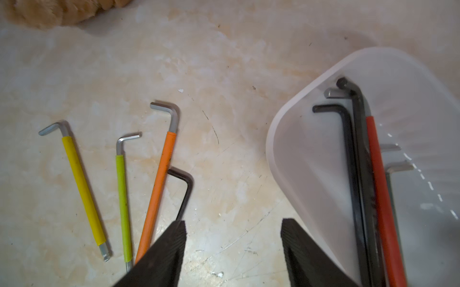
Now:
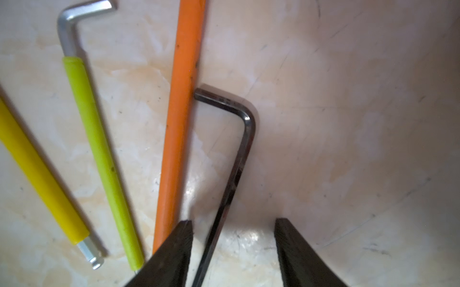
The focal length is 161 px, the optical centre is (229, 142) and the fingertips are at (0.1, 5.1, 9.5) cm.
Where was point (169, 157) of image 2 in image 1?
[153, 199]
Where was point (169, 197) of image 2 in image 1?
[151, 219]
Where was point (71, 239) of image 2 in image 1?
[97, 242]
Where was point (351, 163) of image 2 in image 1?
[235, 204]
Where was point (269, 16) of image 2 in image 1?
[199, 142]
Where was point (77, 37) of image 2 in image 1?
[122, 146]
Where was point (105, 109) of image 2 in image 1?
[128, 176]
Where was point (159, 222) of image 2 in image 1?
[144, 234]
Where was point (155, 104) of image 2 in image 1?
[150, 174]
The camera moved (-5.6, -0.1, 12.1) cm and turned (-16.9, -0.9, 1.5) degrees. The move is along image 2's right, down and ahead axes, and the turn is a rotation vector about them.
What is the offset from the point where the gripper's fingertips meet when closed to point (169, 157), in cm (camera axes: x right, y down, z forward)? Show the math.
Same point in image 1: (153, 199)
Lens distortion: small
With the camera's turn undone = (153, 199) rotated by (16.9, 0.9, -1.5) degrees = (161, 151)
Parallax in x = 161 - 169 = -8 px, too small to triangulate
Depth by eye ≈ 8.6 cm
Right of the camera = (x - centre x) · depth / focal length = (169 - 229) · 8.6 / 161 = -3.2 cm
Down from the camera = (y - centre y) · depth / focal length = (157 - 142) · 8.6 / 161 = 0.8 cm
Offset = (right, down, depth) - fingertips = (-3.2, 0.8, 8.6) - (0.1, 5.1, 9.5) = (-3.3, -4.3, -0.9) cm
Between the fingers? no
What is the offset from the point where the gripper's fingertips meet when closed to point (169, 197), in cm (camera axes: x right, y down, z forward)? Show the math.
Same point in image 1: (151, 219)
Lens distortion: small, but non-square pixels can throw off triangulation
Depth by eye ≈ 9.1 cm
Right of the camera ≈ -3.4 cm
Down from the camera ≈ 2.9 cm
Offset = (right, down, depth) - fingertips = (-3.4, 2.9, 9.1) - (0.1, 5.1, 9.5) = (-3.5, -2.2, -0.4) cm
Between the fingers? no
